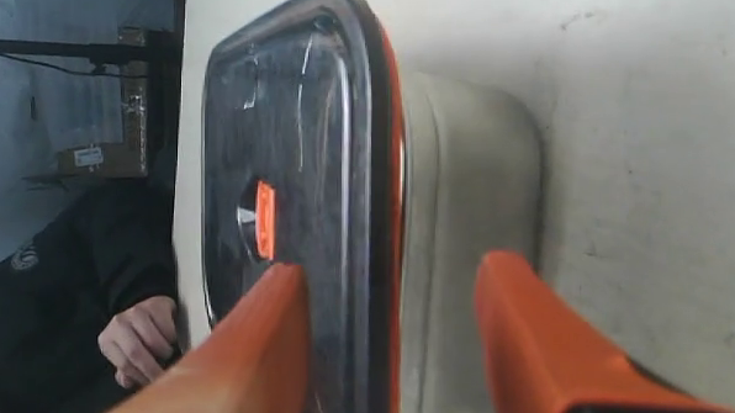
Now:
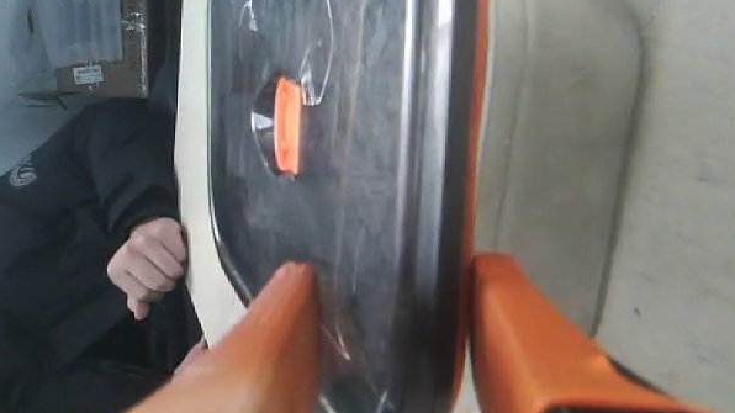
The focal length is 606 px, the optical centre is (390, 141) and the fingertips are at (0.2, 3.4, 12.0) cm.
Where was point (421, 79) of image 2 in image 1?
[353, 194]
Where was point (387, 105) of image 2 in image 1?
[332, 211]
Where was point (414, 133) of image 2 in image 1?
[351, 234]
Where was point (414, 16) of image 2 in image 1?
[348, 146]
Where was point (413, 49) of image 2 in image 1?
[348, 171]
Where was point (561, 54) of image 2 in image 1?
[471, 158]
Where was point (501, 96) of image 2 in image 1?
[421, 200]
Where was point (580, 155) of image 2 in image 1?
[496, 239]
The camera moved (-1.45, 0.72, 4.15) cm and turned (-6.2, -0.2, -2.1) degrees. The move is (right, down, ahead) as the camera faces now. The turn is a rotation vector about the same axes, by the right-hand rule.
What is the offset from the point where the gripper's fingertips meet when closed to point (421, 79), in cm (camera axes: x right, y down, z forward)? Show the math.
In image 1: (353, 194)
Lens distortion: small
With the camera's turn undone = (353, 194) rotated by (6.2, 0.2, 2.1) degrees = (355, 127)
Disparity in x = 355 - 421 = -66 px
Pixels from centre = 355 - 390 = -35 px
Depth = (focal length * move right - pixels from centre * move ahead) / disparity = (606 * (-1.45) - (-35) * 4.15) / (-66) = (-878.7 - (-145.25)) / (-66) = -733.45 / (-66) = 11.1 cm
Right of the camera = (x - centre x) * depth / focal length = (421 - 390) * 11.1 / 606 = 0.6 cm
Down from the camera = (y - centre y) * depth / focal length = (79 - 141) * 11.1 / 606 = -1.1 cm
From the fingertips = (right, down, depth) - fingertips = (0.6, -1.1, 11.1) - (0.2, 3.4, 12.0) = (0.4, -4.5, -0.9) cm
Would the fingertips close on that exact spot? no
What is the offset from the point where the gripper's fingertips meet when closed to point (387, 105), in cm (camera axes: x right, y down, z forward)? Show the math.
In image 1: (332, 211)
Lens distortion: small
With the camera's turn undone = (332, 211) rotated by (6.2, 0.2, 2.1) degrees = (333, 143)
Disparity in x = 333 - 387 = -54 px
Pixels from centre = 333 - 390 = -57 px
Depth = (focal length * move right - pixels from centre * move ahead) / disparity = (606 * (-1.45) - (-57) * 4.15) / (-54) = (-878.7 - (-236.55)) / (-54) = -642.15 / (-54) = 11.9 cm
Right of the camera = (x - centre x) * depth / focal length = (387 - 390) * 11.9 / 606 = -0.1 cm
Down from the camera = (y - centre y) * depth / focal length = (105 - 141) * 11.9 / 606 = -0.7 cm
From the fingertips = (right, down, depth) - fingertips = (-0.1, -0.7, 11.9) - (0.2, 3.4, 12.0) = (-0.3, -4.1, -0.1) cm
Would the fingertips close on that exact spot? no
